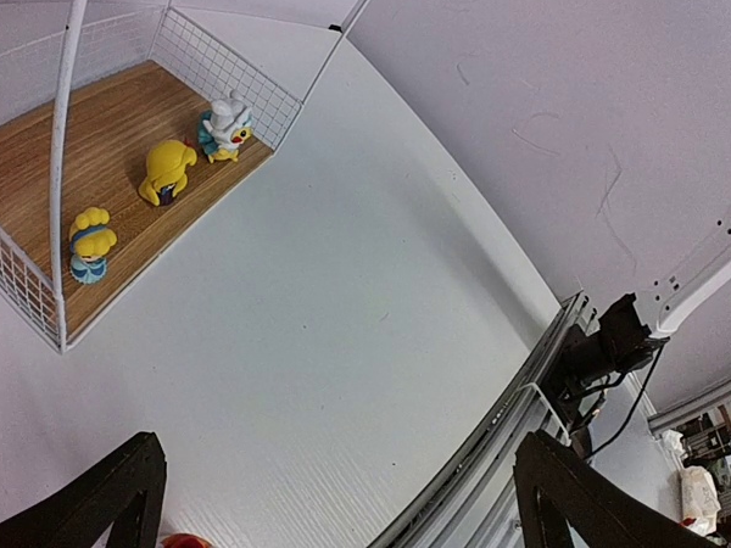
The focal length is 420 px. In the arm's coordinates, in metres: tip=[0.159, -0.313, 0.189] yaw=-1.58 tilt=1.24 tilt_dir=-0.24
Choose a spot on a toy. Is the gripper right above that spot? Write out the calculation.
Toy: pixel (167, 161)
Where the gripper would land: (176, 503)
Error right in the picture ≈ -0.073 m
Error up in the picture ≈ 0.214 m
Picture right, in the arm's axes = (cos(yaw), sin(yaw)) = (cos(-1.58), sin(-1.58)) = (-0.009, -1.000)
Picture up, in the arm's axes = (-sin(yaw), cos(yaw)) = (1.000, -0.009)
Move = error right × picture right + error up × picture up = -0.073 × (-0.009, -1.000) + 0.214 × (1.000, -0.009) = (0.215, 0.071) m
Goal = tip + move = (0.159, -0.313) + (0.215, 0.071) = (0.374, -0.242) m
Distance to move = √(0.215² + 0.071²) = 0.226 m
Lined up (within 0.02 m)? 0.226 ≥ 0.02, so no
